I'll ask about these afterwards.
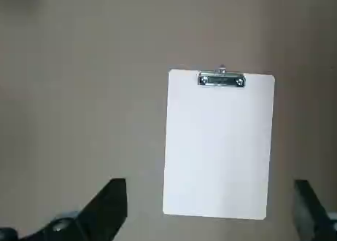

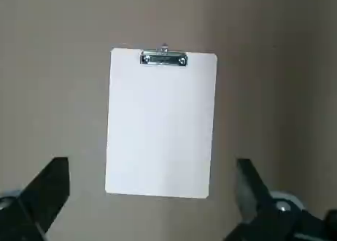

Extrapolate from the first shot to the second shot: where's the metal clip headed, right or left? left
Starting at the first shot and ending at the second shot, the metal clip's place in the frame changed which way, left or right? left
